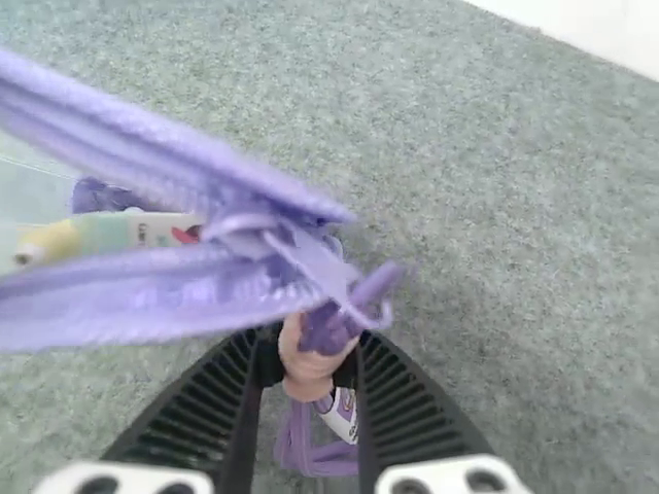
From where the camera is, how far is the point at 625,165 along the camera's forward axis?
11.36 inches

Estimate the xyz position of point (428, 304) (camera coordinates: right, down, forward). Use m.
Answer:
(0.046, 0.029, 0.242)

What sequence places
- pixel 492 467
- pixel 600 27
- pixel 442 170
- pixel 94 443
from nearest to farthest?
pixel 492 467, pixel 94 443, pixel 442 170, pixel 600 27

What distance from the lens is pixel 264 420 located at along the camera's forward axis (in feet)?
0.699

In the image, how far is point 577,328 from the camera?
0.773 ft

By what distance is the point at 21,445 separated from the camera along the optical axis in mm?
207

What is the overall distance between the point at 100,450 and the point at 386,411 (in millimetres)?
171

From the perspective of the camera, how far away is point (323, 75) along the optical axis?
327 millimetres

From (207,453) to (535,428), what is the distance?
0.179m

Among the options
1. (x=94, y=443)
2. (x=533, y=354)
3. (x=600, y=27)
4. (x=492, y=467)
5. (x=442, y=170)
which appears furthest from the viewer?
(x=600, y=27)

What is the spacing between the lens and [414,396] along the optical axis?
9.5cm

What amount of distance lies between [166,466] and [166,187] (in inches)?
1.90

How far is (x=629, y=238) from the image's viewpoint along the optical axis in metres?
0.262

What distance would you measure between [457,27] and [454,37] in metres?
0.012

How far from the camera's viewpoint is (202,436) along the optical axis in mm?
84

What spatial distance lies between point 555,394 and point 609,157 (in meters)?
0.159

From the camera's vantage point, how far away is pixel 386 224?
0.266 m

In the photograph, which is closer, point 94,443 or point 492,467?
point 492,467

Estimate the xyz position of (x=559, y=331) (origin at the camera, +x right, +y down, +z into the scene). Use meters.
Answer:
(0.111, 0.042, 0.235)

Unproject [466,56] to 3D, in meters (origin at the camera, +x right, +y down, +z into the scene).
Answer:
(0.092, -0.139, 0.339)

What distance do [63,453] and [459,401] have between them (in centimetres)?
18.0

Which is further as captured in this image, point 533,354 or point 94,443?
point 533,354

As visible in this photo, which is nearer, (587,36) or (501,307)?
(501,307)
